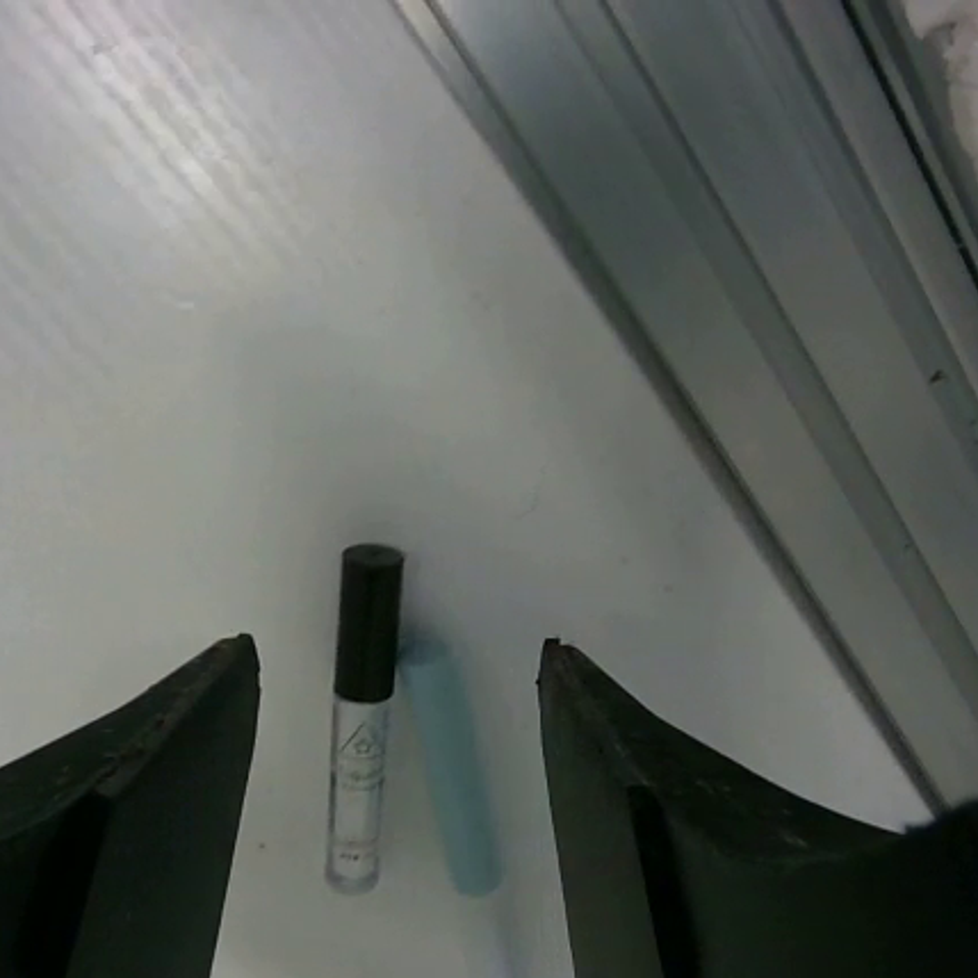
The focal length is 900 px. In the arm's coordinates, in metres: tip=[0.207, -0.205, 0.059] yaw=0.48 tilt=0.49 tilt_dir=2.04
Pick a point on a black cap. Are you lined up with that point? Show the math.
Black cap: pixel (368, 648)
Spot straight below the gripper: (406, 535)
Offset right in the image ≈ -0.008 m
Offset up in the image ≈ -0.022 m
Image right, in the arm's axes = (cos(yaw), sin(yaw)) = (cos(0.48), sin(0.48)) = (0.887, 0.462)
Image up, in the arm's axes = (-sin(yaw), cos(yaw)) = (-0.462, 0.887)
Move = offset right * image right + offset up * image up = -0.008 * (0.887, 0.462) + (-0.022) * (-0.462, 0.887) = (0.003, -0.023) m
Goal = tip + move = (0.207, -0.205) + (0.003, -0.023) = (0.210, -0.228) m
Distance to move = sqrt(0.003^2 + (-0.023)^2) = 0.023 m
Lined up (within 0.02 m)? 0.023 >= 0.02, so no
